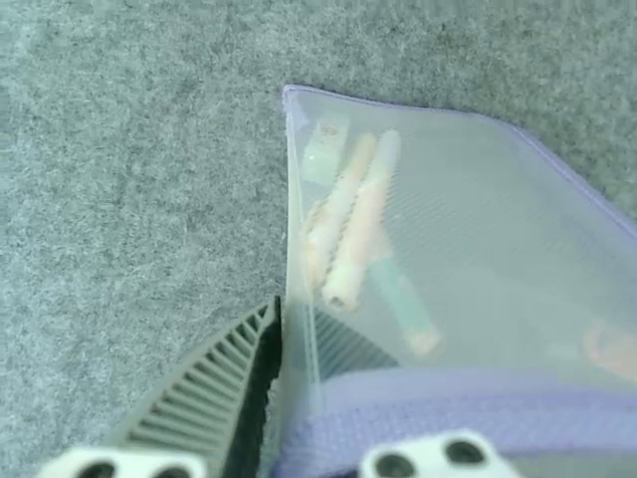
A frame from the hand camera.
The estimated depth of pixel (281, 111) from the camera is 245 mm.
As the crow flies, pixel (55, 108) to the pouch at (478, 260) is 218 mm.
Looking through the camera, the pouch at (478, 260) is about 188 mm away.
